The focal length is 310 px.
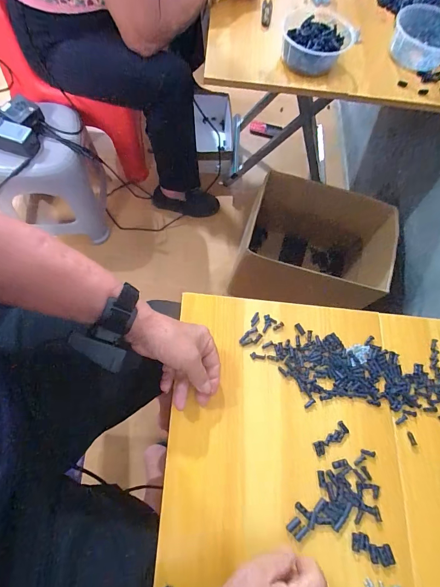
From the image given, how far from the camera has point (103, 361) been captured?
13.70 inches

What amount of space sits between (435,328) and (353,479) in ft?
0.839

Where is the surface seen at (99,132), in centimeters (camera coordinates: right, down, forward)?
(-49.2, -63.5, 123.2)

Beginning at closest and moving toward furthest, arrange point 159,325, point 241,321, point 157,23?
point 159,325
point 241,321
point 157,23

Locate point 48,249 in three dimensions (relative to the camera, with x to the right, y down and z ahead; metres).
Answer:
(-0.180, -0.045, 0.309)

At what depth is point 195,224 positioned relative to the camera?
44.15 inches

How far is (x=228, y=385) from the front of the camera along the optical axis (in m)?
0.422

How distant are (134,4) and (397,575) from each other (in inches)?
42.34

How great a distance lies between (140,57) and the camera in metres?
0.810

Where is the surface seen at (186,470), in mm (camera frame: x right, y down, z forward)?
(-44, 220, 376)

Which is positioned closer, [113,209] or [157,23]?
[157,23]

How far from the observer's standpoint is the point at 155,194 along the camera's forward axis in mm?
1115

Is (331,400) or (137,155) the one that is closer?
(331,400)

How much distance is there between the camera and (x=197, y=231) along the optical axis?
111.1 centimetres

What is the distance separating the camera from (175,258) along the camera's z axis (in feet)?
3.536

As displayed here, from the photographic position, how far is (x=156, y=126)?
102.8 cm

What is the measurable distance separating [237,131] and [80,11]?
0.696 metres

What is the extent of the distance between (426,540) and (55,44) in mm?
1234

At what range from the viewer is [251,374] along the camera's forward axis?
1.430 ft

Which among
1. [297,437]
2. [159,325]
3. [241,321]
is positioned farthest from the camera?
[241,321]

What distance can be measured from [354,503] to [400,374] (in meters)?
0.182

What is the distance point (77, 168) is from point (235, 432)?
2.620 ft
